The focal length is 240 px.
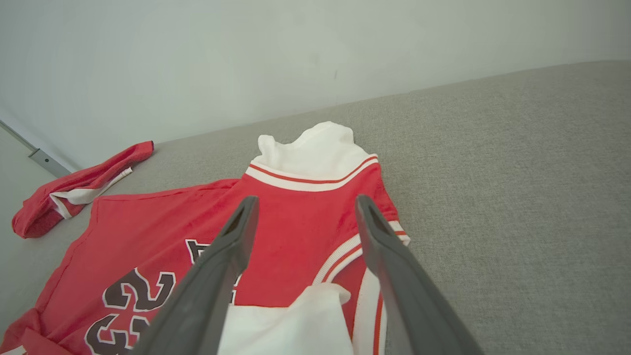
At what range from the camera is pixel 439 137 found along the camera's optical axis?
10.18 inches

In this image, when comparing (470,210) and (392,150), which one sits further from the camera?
(392,150)

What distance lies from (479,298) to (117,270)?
339 mm

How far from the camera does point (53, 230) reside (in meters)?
0.384

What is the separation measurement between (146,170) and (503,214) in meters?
0.497

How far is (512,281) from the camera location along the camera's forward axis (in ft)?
0.497

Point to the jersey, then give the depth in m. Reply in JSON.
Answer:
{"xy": [147, 232], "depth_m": 0.282}

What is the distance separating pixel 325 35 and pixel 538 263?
45.7 centimetres

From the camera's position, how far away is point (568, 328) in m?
0.127

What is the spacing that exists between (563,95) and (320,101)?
402 mm

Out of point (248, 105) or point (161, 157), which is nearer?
point (161, 157)

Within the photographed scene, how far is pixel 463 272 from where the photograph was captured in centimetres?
16.4

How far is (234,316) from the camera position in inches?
7.13

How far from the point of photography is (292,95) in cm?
55.0

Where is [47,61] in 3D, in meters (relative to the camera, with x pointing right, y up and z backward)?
(-0.695, 0.296, -0.589)

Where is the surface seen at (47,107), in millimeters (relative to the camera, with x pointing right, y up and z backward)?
(-829, 212, -709)

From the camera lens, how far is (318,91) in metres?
0.533

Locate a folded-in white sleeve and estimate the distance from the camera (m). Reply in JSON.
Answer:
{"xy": [296, 320], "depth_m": 0.148}

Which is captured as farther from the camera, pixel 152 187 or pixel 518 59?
pixel 518 59
